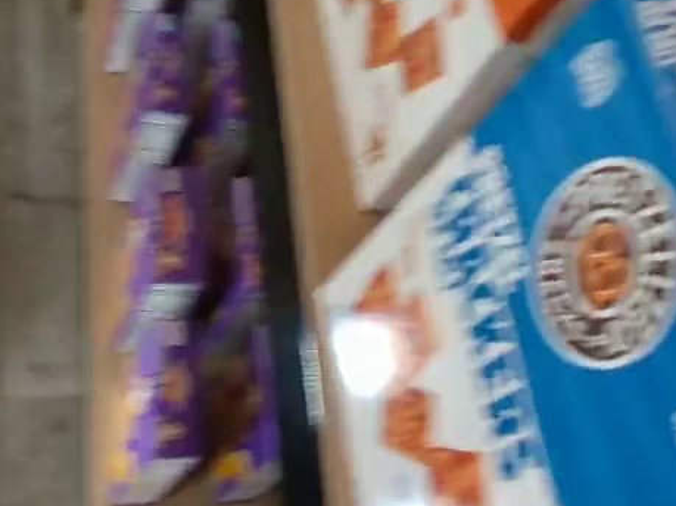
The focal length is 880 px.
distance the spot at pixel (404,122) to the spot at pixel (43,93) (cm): 98
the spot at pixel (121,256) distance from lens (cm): 105
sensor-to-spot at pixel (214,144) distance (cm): 107
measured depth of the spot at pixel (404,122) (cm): 41
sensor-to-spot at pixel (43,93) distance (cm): 127
